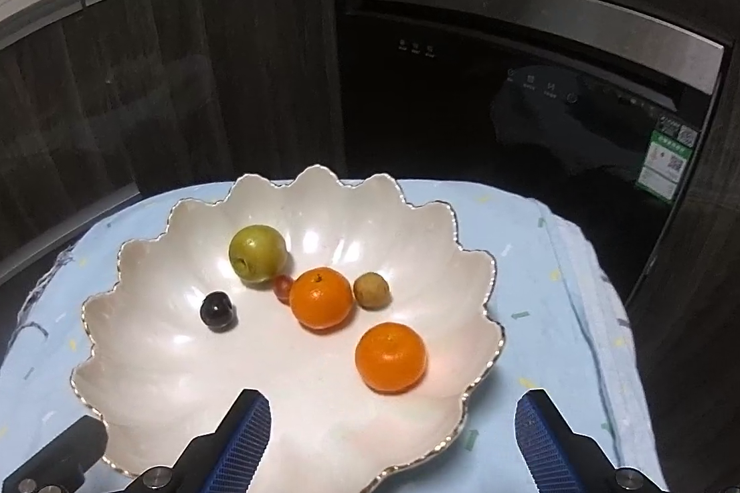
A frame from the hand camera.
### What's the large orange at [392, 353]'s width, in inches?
Maybe 1.8 in.

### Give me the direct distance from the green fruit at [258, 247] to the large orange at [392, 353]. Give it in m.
Best guess: 0.138 m.

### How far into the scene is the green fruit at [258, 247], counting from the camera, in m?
About 0.306 m from the camera.

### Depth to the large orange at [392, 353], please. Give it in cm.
Roughly 24.5 cm from the viewpoint.

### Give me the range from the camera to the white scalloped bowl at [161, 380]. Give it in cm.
It's about 25.7 cm away.

